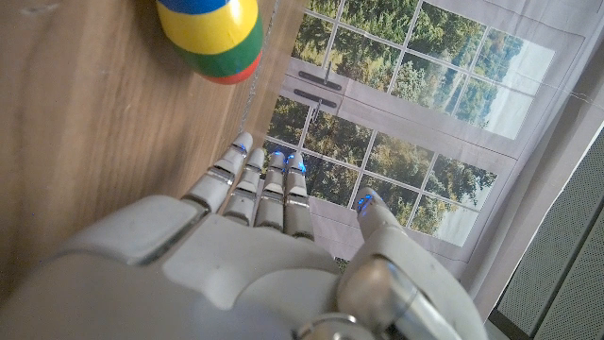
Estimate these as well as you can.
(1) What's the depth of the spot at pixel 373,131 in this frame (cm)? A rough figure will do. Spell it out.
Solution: sixty-one centimetres
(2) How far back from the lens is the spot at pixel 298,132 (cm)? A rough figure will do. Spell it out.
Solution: sixty centimetres
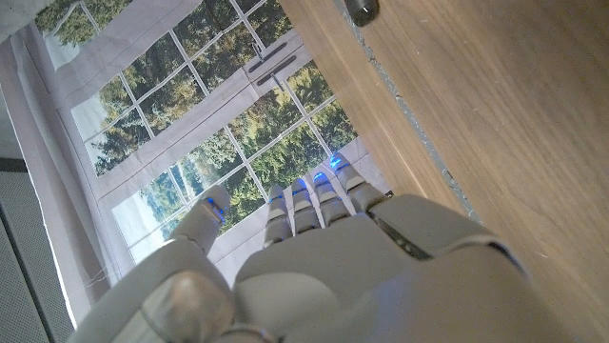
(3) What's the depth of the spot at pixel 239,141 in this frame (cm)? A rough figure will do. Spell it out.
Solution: fifty-seven centimetres
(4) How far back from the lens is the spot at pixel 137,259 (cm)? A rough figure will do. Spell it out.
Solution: fifty-seven centimetres
